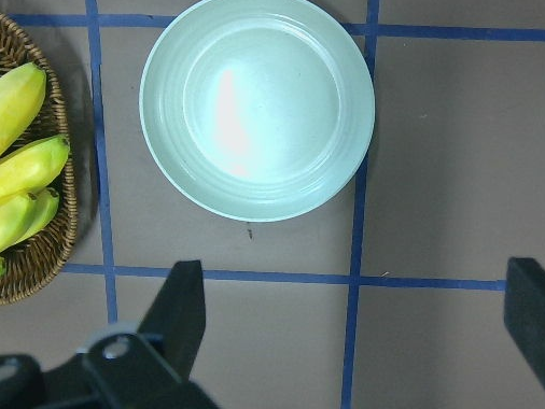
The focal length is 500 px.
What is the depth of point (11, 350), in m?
0.521
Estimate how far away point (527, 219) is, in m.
0.474
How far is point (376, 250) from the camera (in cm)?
48.4
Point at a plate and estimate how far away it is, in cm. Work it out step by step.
Position in the image: (257, 90)
Edges: (139, 105), (374, 105)
Apparent size = 374 - 139 = 235 px
Actual size ≈ 19.8 cm
Distance = focal length × actual size / apparent size = 500 × 19.8 / 235 = 42.1 cm
